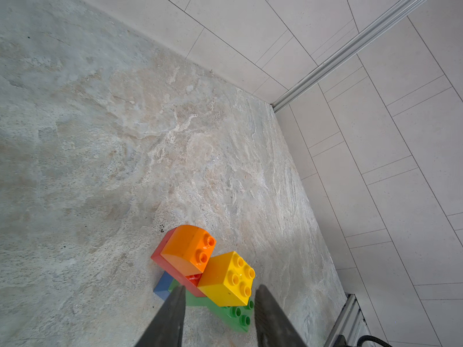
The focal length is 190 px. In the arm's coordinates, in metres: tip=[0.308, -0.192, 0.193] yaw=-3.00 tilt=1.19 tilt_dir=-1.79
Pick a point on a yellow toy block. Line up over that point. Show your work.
Yellow toy block: pixel (227, 276)
Where the gripper would land: (110, 306)
Error right in the image ~ 0.051 m
Error up in the image ~ 0.018 m
Image right, in the arm's axes = (cos(yaw), sin(yaw)) = (cos(-3.00), sin(-3.00)) = (-0.990, -0.141)
Image up, in the arm's axes = (-sin(yaw), cos(yaw)) = (0.141, -0.990)
Move = error right * image right + error up * image up = 0.051 * (-0.990, -0.141) + 0.018 * (0.141, -0.990) = (-0.048, -0.025) m
New position = tip + move = (0.308, -0.192) + (-0.048, -0.025) = (0.260, -0.217) m
Distance to move = sqrt((-0.048)**2 + (-0.025)**2) = 0.054 m
Already lined up (within 0.02 m)? 0.054 >= 0.02, so no
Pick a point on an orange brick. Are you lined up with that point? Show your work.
Orange brick: pixel (187, 252)
Where the gripper would land: (110, 306)
Error right in the image ~ 0.017 m
Error up in the image ~ 0.033 m
Image right, in the arm's axes = (cos(yaw), sin(yaw)) = (cos(-3.00), sin(-3.00)) = (-0.990, -0.141)
Image up, in the arm's axes = (-sin(yaw), cos(yaw)) = (0.141, -0.990)
Move = error right * image right + error up * image up = 0.017 * (-0.990, -0.141) + 0.033 * (0.141, -0.990) = (-0.012, -0.035) m
New position = tip + move = (0.308, -0.192) + (-0.012, -0.035) = (0.296, -0.227) m
Distance to move = sqrt((-0.012)**2 + (-0.035)**2) = 0.037 m
Lined up (within 0.02 m)? 0.037 >= 0.02, so no
